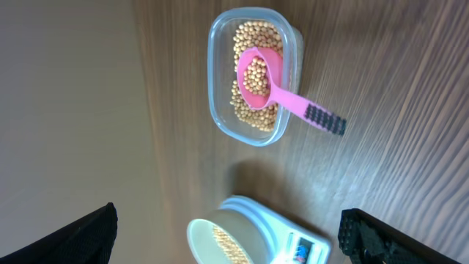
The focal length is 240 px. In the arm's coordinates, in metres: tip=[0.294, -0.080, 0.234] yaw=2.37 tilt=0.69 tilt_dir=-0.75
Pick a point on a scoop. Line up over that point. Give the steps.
Scoop: pixel (321, 118)
Spot straight below the gripper: (371, 91)
Error right in the picture ≈ -0.021 m
Error up in the picture ≈ -0.009 m
Picture right, in the arm's axes = (cos(yaw), sin(yaw)) = (cos(2.37), sin(2.37)) = (-0.717, 0.697)
Picture up, in the arm's axes = (-sin(yaw), cos(yaw)) = (-0.697, -0.717)
Move = error right × picture right + error up × picture up = -0.021 × (-0.717, 0.697) + (-0.009) × (-0.697, -0.717) = (0.021, -0.008) m
New position = tip + move = (0.294, -0.080) + (0.021, -0.008) = (0.315, -0.088) m
Distance to move = √(0.021² + (-0.008)²) = 0.022 m
Lined up before moving (within 0.02 m)? 0.022 ≥ 0.02, so no
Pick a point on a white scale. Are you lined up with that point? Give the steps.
White scale: pixel (297, 246)
Spot straight below the gripper: (371, 91)
Error right in the picture ≈ -0.048 m
Error up in the picture ≈ -0.273 m
Picture right, in the arm's axes = (cos(yaw), sin(yaw)) = (cos(2.37), sin(2.37)) = (-0.717, 0.697)
Picture up, in the arm's axes = (-sin(yaw), cos(yaw)) = (-0.697, -0.717)
Move = error right × picture right + error up × picture up = -0.048 × (-0.717, 0.697) + (-0.273) × (-0.697, -0.717) = (0.225, 0.162) m
New position = tip + move = (0.294, -0.080) + (0.225, 0.162) = (0.519, 0.082) m
Distance to move = √(0.225² + 0.162²) = 0.277 m
Lined up (within 0.02 m)? 0.277 ≥ 0.02, so no
